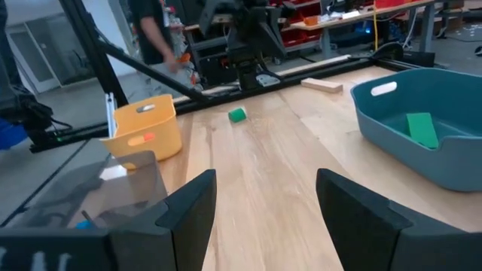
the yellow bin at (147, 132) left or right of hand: Left.
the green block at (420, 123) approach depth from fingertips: 0.24 m.
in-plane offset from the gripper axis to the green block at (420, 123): Right by 0.25 m and down by 0.05 m.
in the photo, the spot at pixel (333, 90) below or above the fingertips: Above.
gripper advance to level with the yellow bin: 0.31 m.
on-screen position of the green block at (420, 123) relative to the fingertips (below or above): Above.
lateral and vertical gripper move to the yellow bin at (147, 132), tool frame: Left by 0.18 m and down by 0.09 m.
